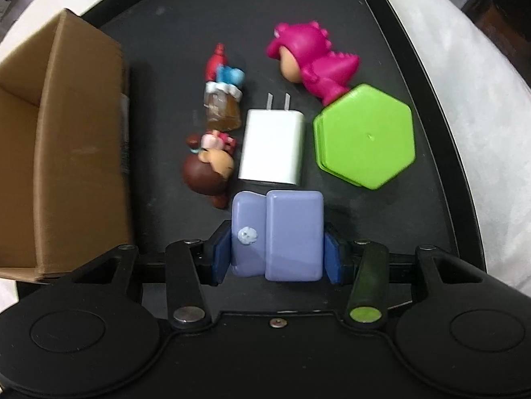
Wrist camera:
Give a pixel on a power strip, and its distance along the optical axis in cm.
not found

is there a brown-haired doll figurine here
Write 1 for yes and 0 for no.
1

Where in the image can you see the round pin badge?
no round pin badge in this image

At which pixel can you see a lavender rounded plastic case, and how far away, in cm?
x=278, y=237, 11.8 cm

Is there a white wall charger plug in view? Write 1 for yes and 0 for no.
1

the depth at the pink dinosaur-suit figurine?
17.3 cm

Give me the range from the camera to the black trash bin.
not in the image

